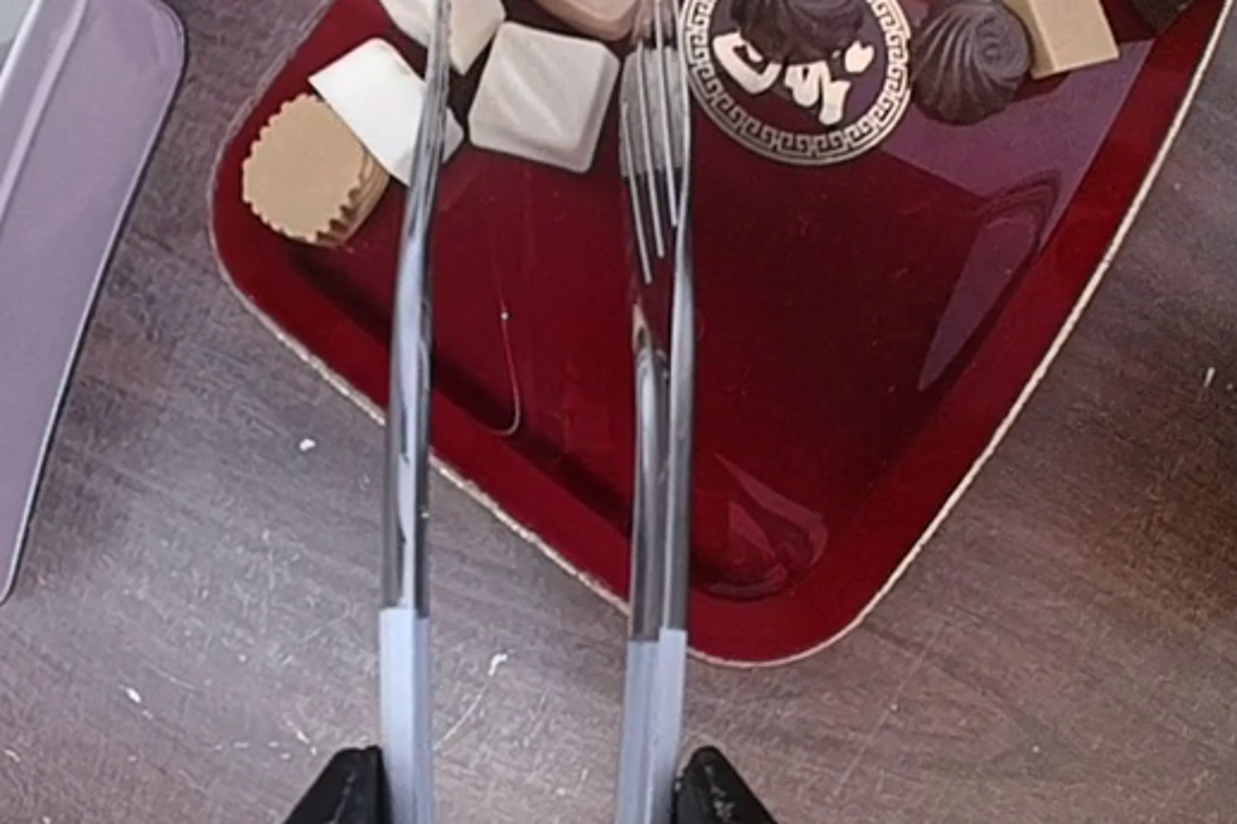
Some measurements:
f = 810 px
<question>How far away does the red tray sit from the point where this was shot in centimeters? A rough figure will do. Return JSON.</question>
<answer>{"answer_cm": 17}</answer>
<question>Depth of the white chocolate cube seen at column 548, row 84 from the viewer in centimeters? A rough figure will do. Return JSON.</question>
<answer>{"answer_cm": 16}</answer>
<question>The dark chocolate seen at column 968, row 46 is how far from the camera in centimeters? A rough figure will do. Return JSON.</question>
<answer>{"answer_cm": 15}</answer>
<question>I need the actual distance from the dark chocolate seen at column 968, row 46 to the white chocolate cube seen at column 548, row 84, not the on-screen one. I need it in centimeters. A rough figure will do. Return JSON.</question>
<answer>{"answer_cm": 9}</answer>
